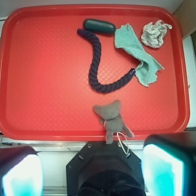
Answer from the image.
camera depth of the cloth at column 138, row 53 - 26.8 cm
depth at the paper wad at column 155, row 34 - 29.1 cm
point column 44, row 121 distance to camera - 26.7 cm
point column 110, row 14 observed depth - 30.5 cm
